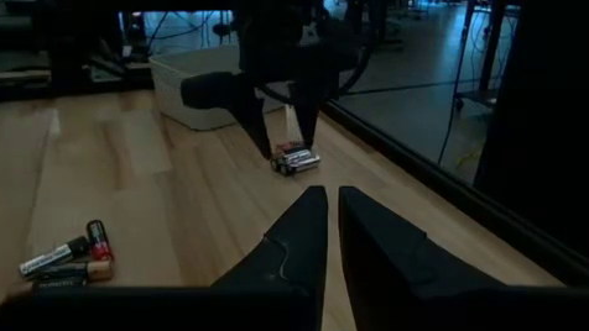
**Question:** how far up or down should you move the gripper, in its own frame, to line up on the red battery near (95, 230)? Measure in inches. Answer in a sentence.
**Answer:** The gripper's vertical error to the red battery near (95, 230), expressed in its own frame, is 5.2 inches down.

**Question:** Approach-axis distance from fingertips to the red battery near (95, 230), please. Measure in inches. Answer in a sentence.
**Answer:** For the fingertips to be even with the red battery near (95, 230), the arm must advance 7.3 inches.

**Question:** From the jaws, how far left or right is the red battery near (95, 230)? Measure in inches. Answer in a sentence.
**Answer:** The off-center distance of the red battery near (95, 230) from the gripper centerline is 6.8 inches to the left.

